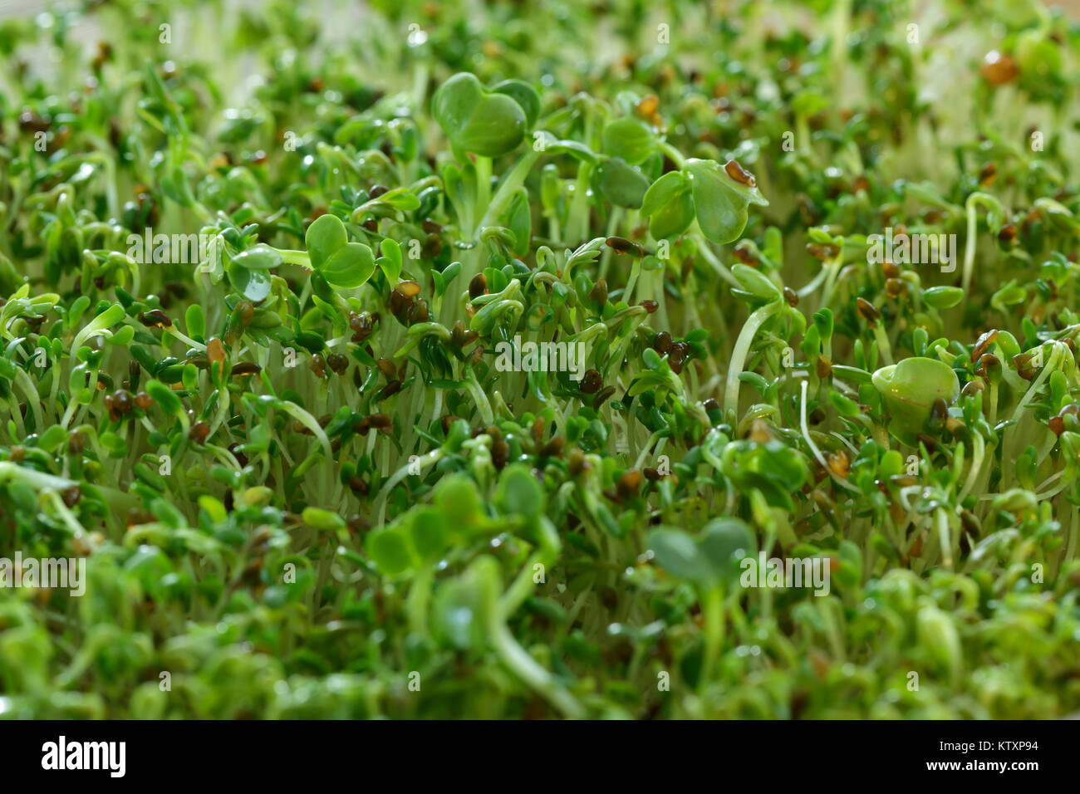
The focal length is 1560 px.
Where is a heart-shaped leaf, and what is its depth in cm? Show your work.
Pixel: (478, 117)
Endpoints: (435, 92), (521, 142)
Size in pixels = √((521 − 435)² + (142 − 92)²) = 99 px
Real size ≈ 1.3 cm
Depth = focal length × real size / size in pixels = 1560 × 1.3 / 99 = 20.5 cm
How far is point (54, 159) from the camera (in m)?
0.235
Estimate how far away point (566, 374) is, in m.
0.197
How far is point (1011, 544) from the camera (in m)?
0.178
